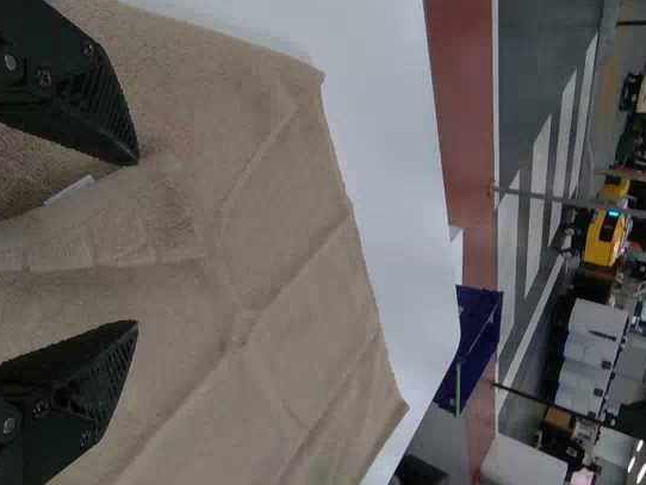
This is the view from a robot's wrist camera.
Q: the camera and the surface at (38,148) more than 500 millimeters apart? (Y/N)
A: N
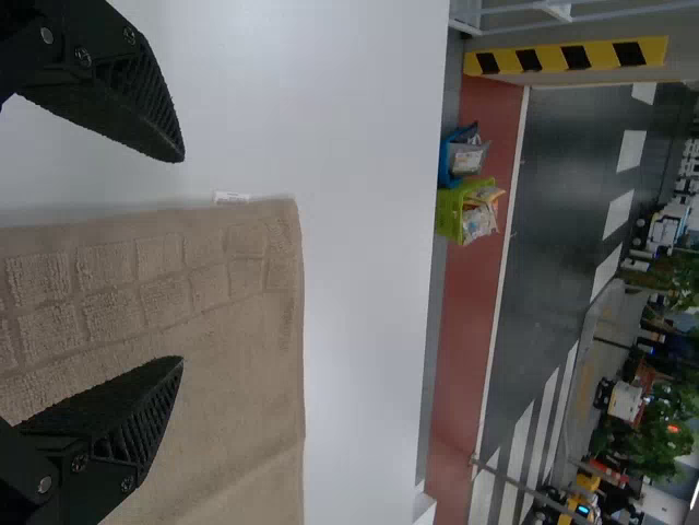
Q: the camera and the surface at (123,170) more than 94 millimeters apart? (Y/N)
A: Y
